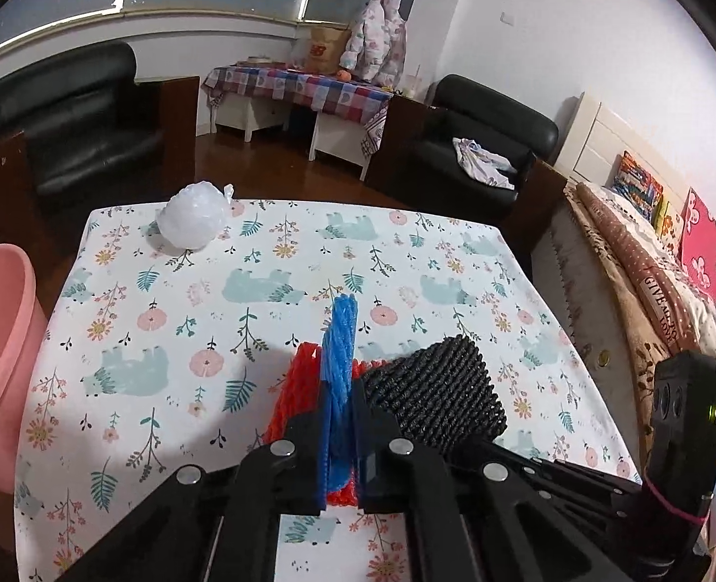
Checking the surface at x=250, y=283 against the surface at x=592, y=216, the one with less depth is the surface at x=250, y=283.
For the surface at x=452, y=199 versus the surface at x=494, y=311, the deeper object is the surface at x=452, y=199.
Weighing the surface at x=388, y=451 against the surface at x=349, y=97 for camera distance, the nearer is the surface at x=388, y=451.
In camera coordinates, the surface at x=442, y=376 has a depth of 17.2 cm.
